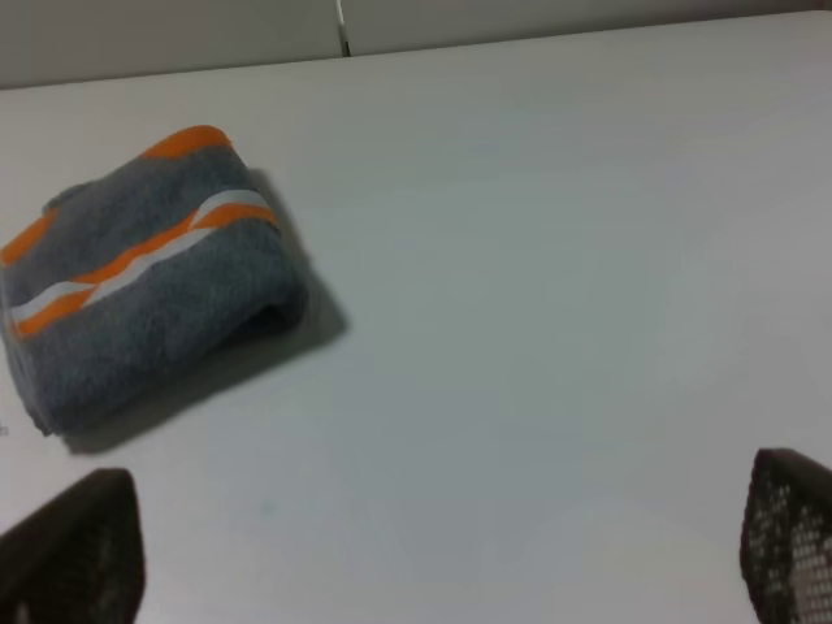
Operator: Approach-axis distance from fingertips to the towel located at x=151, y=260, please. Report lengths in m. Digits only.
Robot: 0.364
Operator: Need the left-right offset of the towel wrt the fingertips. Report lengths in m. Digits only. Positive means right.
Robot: -0.154
